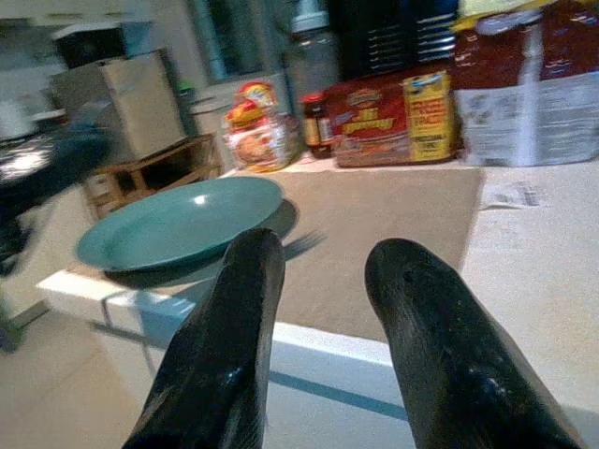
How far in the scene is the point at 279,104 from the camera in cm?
62.3

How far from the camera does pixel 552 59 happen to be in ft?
1.239

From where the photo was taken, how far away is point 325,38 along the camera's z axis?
1.984 ft

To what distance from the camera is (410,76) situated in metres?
0.466

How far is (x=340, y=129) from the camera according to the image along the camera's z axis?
530 mm

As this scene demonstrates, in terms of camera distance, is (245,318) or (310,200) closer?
(245,318)

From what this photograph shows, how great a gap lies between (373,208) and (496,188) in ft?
0.413

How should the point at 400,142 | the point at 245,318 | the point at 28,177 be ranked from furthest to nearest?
the point at 400,142, the point at 28,177, the point at 245,318

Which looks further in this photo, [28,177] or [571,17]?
[571,17]

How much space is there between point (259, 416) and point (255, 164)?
56.4 centimetres

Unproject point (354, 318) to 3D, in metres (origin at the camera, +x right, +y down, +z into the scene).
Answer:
(0.037, 0.066, 0.255)

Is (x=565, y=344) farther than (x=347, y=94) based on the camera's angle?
No

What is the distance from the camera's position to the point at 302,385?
27.6cm

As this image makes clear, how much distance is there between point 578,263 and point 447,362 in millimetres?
261

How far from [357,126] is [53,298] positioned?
412 millimetres

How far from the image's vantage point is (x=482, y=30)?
16.15 inches

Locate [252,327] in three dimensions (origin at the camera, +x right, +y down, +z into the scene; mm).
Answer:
(-8, 18, 62)

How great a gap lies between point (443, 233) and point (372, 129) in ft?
0.726

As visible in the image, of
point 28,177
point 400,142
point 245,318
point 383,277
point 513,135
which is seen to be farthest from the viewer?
point 400,142

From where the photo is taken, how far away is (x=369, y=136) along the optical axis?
1.677 feet

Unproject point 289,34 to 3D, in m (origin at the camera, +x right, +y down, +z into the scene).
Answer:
(-0.016, -0.305, 0.616)

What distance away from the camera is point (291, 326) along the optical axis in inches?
10.22

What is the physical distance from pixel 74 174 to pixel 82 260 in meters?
0.201
